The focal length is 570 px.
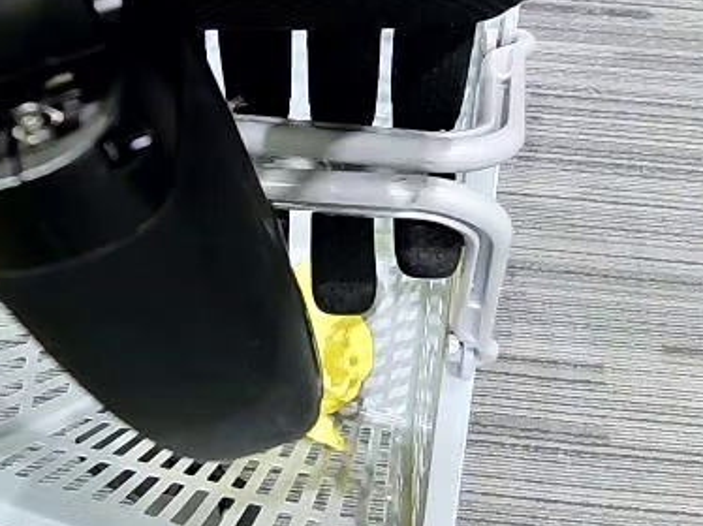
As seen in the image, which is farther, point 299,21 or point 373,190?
point 373,190

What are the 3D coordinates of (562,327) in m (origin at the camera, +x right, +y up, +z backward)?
(0.235, -0.070, -0.670)

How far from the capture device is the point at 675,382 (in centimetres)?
67.0

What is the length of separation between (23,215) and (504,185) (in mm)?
692

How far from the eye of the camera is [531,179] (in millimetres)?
708

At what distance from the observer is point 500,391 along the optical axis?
646 mm

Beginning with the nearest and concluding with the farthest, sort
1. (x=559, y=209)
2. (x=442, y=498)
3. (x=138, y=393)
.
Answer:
1. (x=138, y=393)
2. (x=442, y=498)
3. (x=559, y=209)

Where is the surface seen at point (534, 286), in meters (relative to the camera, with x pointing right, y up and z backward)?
(0.209, -0.024, -0.677)

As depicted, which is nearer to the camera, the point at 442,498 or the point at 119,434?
the point at 442,498

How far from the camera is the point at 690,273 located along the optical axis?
701 millimetres

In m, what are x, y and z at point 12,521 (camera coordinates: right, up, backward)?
(-0.178, -0.135, -0.296)

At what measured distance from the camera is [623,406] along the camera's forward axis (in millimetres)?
658

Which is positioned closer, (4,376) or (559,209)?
(4,376)

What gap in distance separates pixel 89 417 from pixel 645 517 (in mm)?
562

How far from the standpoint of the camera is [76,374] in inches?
3.06

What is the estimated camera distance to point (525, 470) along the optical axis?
631 millimetres

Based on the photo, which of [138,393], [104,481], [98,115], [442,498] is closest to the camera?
[98,115]

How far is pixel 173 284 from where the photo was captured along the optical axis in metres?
0.067

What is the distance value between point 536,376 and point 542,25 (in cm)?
46.1

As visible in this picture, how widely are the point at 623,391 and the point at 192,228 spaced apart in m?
0.687

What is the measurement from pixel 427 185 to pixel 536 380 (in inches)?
23.48

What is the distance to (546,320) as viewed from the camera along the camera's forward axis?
669 millimetres

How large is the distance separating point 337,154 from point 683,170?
2.498 feet
